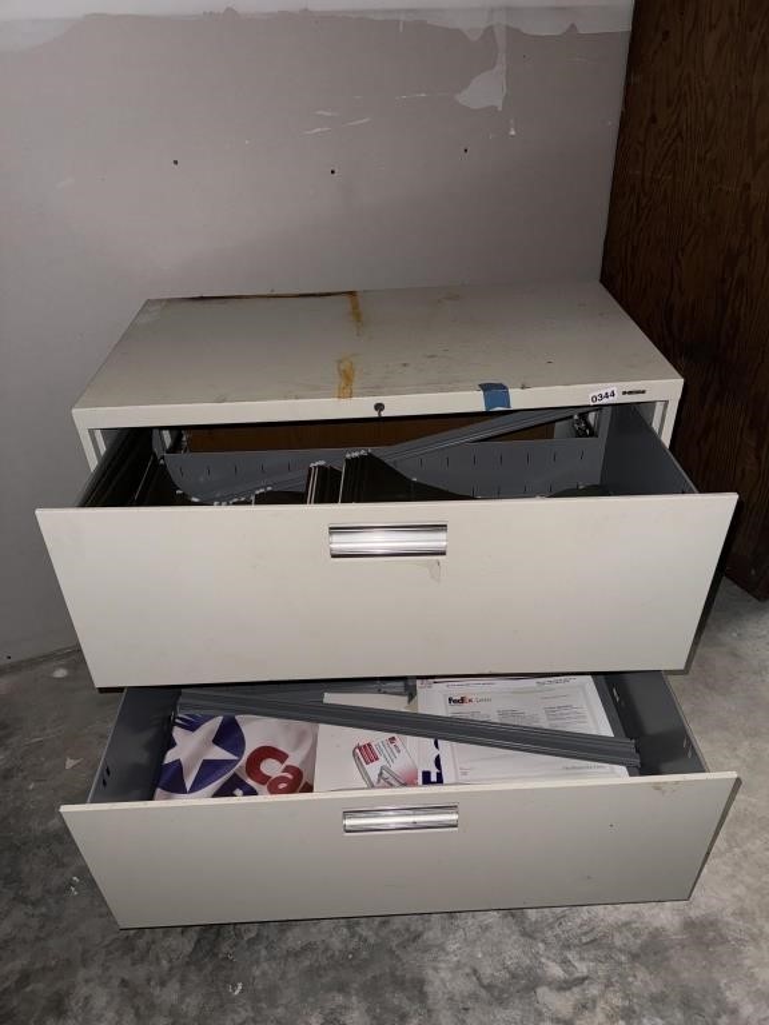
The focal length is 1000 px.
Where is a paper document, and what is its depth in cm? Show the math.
Position in the image: (510, 710)
Endpoints: (422, 745), (606, 721)
Size in pixels = √((606 - 422)² + (745 - 721)²) = 186 px
Physical size ≈ 29.9 cm
Distance from the camera = focal length × physical size / size in pixels = 1000 × 29.9 / 186 = 160.8 cm
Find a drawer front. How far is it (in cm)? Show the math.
Position in the image: (385, 590)
Endpoints: (64, 595), (710, 579)
Size in pixels = √((710 - 64)² + (595 - 579)²) = 646 px
Physical size ≈ 81.7 cm
Distance from the camera = focal length × physical size / size in pixels = 1000 × 81.7 / 646 = 126.5 cm
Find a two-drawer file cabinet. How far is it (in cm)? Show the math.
Position in the image: (390, 587)
Endpoints: (91, 465), (732, 774)
Size in pixels = √((732 - 91)² + (774 - 465)²) = 712 px
Physical size ≈ 93.4 cm
Distance from the camera = focal length × physical size / size in pixels = 1000 × 93.4 / 712 = 131.2 cm
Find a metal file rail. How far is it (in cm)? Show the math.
Position in the image: (414, 725)
Endpoints: (182, 693), (638, 757)
Size in pixels = √((638 - 182)² + (757 - 693)²) = 460 px
Physical size ≈ 71.3 cm
Distance from the camera = focal length × physical size / size in pixels = 1000 × 71.3 / 460 = 155.0 cm
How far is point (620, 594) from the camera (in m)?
1.289
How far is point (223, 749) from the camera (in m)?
1.569
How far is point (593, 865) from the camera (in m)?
1.329
